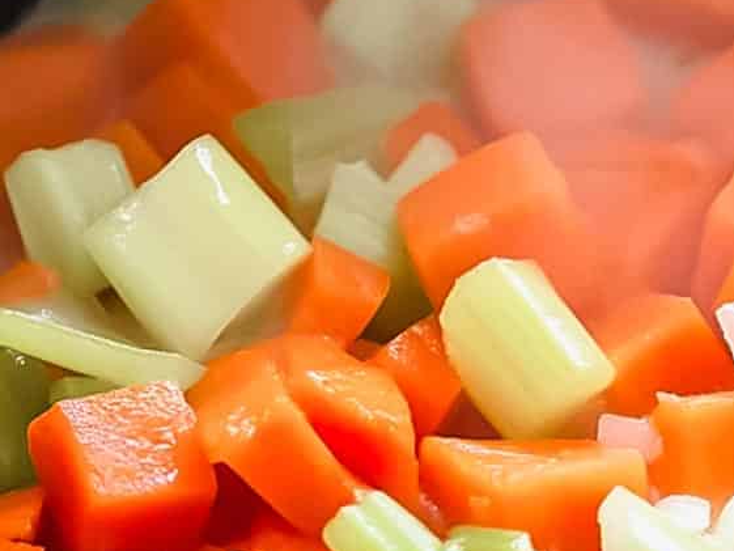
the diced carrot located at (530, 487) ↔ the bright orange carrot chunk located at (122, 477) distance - 28 millimetres
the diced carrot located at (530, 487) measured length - 16 millimetres
